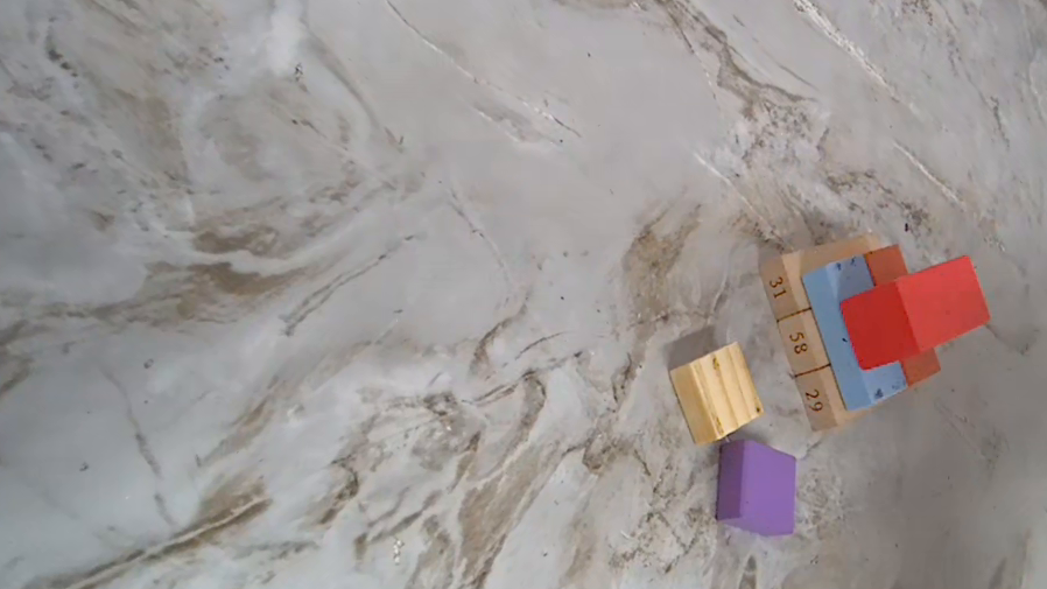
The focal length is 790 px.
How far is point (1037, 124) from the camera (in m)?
0.567
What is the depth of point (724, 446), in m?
0.323
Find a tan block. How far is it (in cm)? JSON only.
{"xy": [717, 394], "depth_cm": 31.3}
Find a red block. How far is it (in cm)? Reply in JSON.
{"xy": [927, 307], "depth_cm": 32.5}
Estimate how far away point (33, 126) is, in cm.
21.4
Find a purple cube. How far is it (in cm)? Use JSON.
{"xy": [757, 486], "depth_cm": 31.2}
